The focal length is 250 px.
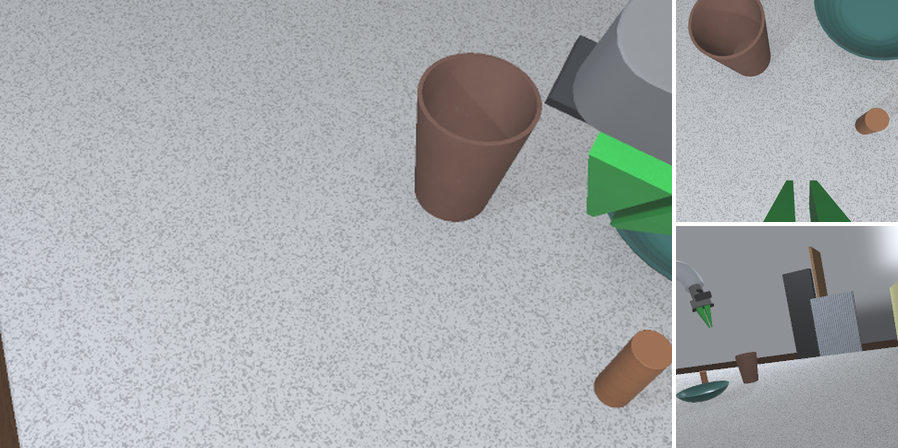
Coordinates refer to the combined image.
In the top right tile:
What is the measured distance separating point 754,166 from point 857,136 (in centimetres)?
13.8

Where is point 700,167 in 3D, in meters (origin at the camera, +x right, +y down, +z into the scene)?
(-0.115, 0.075, 0.334)

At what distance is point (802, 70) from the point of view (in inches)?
13.31

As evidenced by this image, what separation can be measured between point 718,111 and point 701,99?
30 mm

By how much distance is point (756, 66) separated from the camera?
11.95 inches

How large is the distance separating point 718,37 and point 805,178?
20.6 cm

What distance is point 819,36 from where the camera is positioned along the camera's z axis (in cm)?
34.3

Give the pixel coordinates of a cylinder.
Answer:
(872,121)

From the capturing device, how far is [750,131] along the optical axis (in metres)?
0.333

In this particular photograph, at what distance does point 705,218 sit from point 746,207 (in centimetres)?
5.6

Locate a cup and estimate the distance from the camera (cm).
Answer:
(732, 34), 32.4 cm

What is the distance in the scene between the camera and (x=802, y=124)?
12.88 inches

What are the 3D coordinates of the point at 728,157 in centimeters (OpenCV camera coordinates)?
(-7.8, 6.1, 33.2)

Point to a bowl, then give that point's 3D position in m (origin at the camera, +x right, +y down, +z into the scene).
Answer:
(884, 25), at (0.129, -0.113, 0.331)

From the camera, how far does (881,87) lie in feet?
1.060

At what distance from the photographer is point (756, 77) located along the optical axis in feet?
1.128

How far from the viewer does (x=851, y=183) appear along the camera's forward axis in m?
0.310
